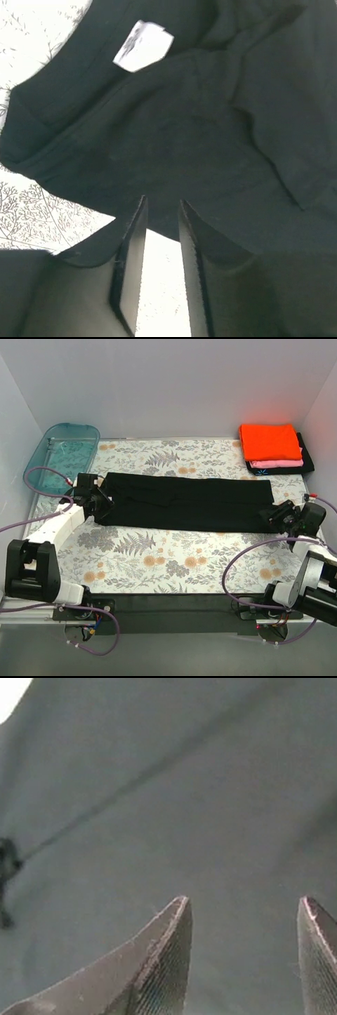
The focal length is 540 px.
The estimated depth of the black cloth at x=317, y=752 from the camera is 0.191 m.
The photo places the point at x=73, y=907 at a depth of 0.379 m.
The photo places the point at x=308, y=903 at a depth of 0.139 m.
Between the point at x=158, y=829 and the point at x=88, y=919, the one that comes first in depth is the point at x=158, y=829.
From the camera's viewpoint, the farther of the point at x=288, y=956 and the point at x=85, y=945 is the point at x=85, y=945.
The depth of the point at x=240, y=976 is 0.243 m.
